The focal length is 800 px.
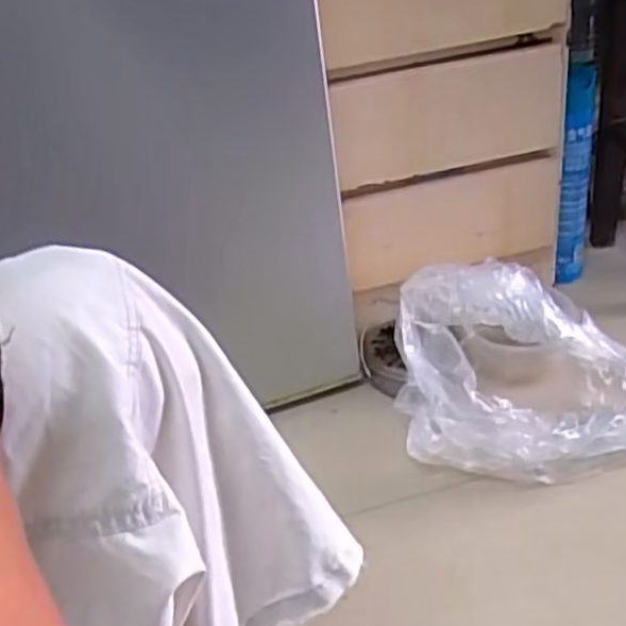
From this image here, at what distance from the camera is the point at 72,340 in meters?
0.351

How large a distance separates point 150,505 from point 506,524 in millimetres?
627

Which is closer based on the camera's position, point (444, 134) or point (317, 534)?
point (317, 534)

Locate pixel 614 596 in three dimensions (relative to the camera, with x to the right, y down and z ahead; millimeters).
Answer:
(303, 284, 811)

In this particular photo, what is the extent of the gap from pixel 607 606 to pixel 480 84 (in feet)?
2.000

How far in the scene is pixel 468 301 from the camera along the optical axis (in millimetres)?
966

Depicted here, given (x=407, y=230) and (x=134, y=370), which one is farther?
(x=407, y=230)

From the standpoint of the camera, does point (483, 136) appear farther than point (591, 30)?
No

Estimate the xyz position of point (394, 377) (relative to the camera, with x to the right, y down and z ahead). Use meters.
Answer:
(0.110, 0.087, 1.080)

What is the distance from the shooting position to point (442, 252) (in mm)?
1094

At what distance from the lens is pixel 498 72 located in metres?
0.985

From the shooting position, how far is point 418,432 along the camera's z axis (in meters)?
0.966

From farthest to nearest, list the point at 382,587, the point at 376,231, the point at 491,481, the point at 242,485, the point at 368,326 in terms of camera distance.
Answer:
1. the point at 368,326
2. the point at 376,231
3. the point at 491,481
4. the point at 382,587
5. the point at 242,485

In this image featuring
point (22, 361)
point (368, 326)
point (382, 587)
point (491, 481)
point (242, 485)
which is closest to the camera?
point (22, 361)

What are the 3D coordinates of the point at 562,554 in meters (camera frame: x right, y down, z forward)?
(0.266, 0.256, 0.859)

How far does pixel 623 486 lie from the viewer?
92.3cm

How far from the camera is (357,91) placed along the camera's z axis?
94.1 cm

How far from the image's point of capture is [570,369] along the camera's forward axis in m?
1.040

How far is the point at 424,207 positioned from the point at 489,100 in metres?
0.158

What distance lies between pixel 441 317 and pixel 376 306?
0.206 metres

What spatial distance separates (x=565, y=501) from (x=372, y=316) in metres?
0.383

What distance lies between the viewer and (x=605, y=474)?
0.941 metres

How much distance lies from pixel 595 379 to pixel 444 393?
251 millimetres
